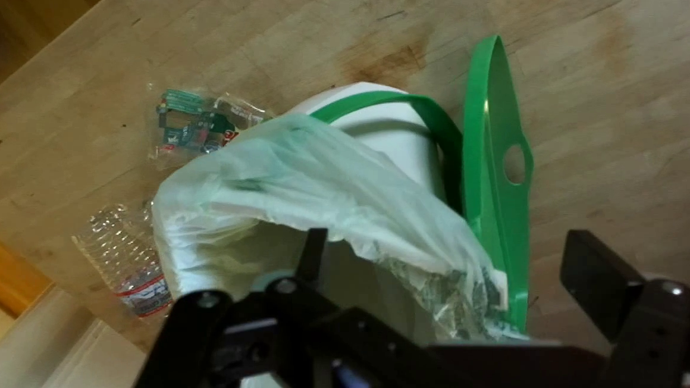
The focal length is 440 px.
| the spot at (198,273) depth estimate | 283 millimeters |
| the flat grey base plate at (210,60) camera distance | not in the image |
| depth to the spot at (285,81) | 407 millimeters |
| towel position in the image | not in view |
